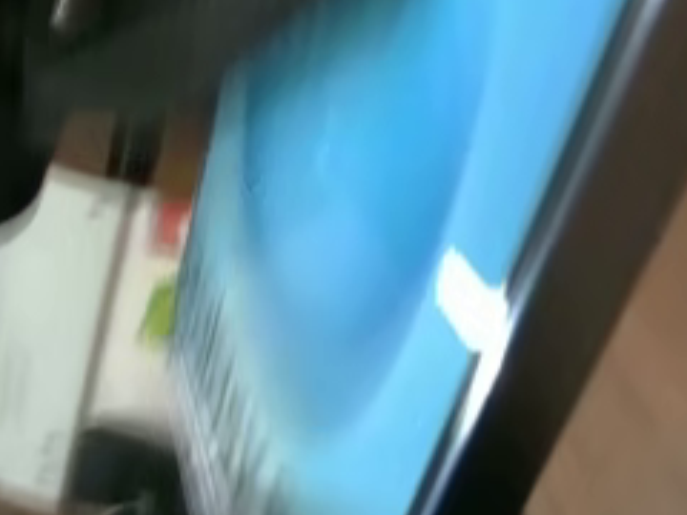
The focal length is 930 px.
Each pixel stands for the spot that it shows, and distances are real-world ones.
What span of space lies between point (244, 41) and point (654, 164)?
54mm

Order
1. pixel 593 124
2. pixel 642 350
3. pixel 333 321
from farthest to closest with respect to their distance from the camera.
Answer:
pixel 642 350, pixel 333 321, pixel 593 124

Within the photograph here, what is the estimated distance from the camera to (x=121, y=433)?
9.110 feet

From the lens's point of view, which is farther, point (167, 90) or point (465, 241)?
point (167, 90)

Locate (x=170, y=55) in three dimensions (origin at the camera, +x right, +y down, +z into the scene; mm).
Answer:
(-19, -22, 100)

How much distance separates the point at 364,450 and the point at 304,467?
10 millimetres

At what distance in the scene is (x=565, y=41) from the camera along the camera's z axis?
0.049 m

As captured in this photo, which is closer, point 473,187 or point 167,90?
point 473,187

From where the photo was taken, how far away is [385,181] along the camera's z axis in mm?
67

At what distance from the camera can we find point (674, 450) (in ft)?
1.093

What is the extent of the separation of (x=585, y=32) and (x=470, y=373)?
0.021 meters

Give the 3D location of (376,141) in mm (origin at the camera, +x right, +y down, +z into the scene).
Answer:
(2, -9, 69)

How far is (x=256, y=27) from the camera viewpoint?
90 mm

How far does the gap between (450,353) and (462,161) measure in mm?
12

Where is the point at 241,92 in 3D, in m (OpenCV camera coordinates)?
(-0.011, -0.018, 0.099)

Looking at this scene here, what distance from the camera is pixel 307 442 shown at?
0.243 ft

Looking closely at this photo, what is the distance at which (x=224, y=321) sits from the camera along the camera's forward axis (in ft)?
0.314

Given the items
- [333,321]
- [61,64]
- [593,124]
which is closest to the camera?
[593,124]

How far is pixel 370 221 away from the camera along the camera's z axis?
0.068 metres

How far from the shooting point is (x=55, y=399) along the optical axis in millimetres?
2703

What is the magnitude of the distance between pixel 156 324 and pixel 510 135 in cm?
267.9

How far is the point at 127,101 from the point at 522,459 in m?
0.075

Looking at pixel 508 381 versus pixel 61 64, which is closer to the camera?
pixel 508 381
